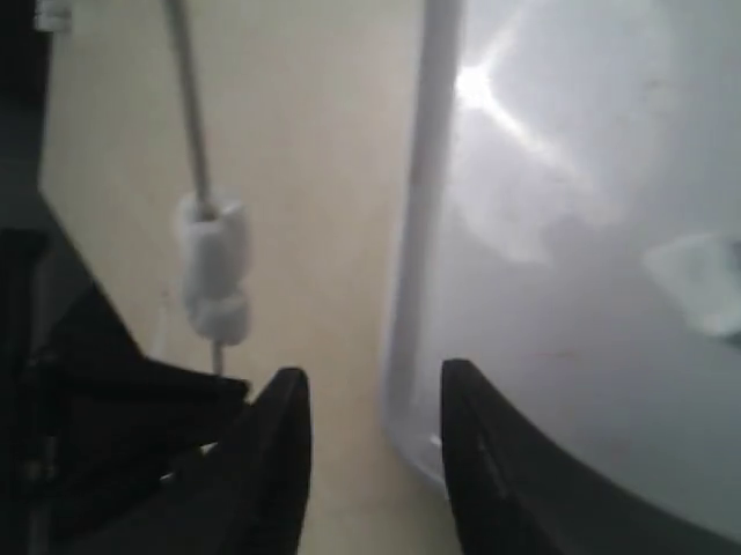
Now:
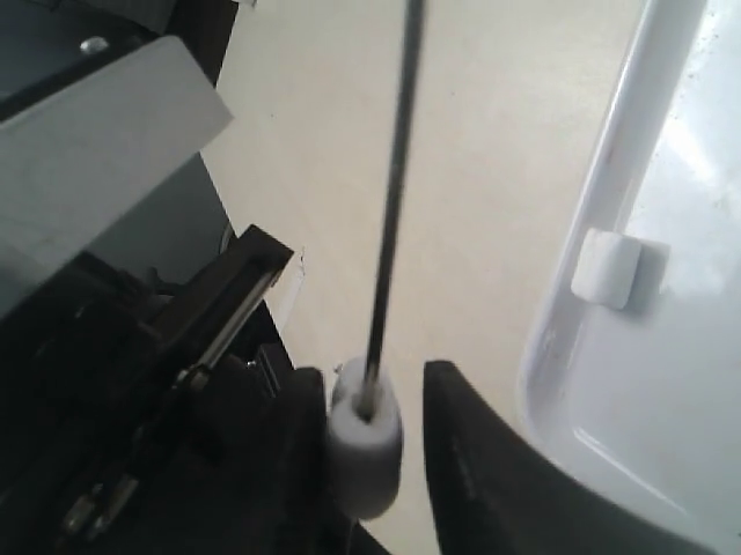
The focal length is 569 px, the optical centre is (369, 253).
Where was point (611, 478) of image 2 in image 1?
hidden
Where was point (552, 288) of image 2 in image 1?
[393, 305]
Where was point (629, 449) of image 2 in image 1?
hidden
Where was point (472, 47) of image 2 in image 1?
[295, 72]
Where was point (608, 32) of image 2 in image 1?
[408, 57]
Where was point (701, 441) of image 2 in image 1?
hidden
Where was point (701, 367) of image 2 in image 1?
[519, 364]
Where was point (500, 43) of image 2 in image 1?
[319, 67]
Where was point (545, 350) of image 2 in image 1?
[395, 364]
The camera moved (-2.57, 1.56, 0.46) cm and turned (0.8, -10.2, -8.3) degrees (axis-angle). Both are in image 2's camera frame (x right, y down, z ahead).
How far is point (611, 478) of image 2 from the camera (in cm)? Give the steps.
In image 1: hidden, so can't triangulate
Estimated depth ~ 20.8 cm
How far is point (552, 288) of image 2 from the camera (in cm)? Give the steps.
In image 1: (393, 305)
Lens distortion: small
Corrected for the turn = (393, 305) rotated by (-0.8, 10.2, 8.3) degrees = (487, 325)
Parallax in x = 487 - 552 = -65 px
Pixels from centre = 487 - 369 = 118 px
Depth = (focal length * move right - pixels from centre * move ahead) / parallax = (569 * (-2.57) - 118 * 0.46) / (-65) = (-1462.33 - 54.28) / (-65) = -1516.61 / (-65) = 23.3 cm
